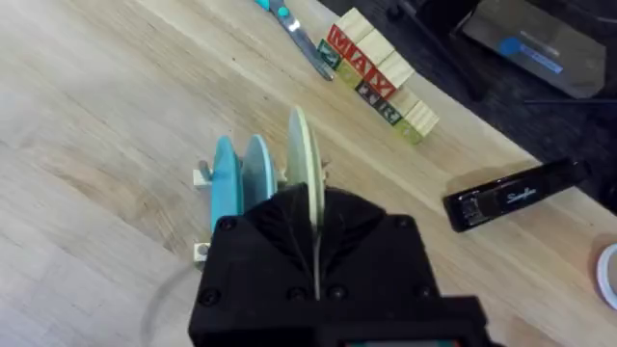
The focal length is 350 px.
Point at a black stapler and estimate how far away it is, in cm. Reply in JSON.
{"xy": [511, 196], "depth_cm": 33.9}
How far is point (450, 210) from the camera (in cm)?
38.4
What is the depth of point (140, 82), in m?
0.348
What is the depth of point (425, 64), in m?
1.471
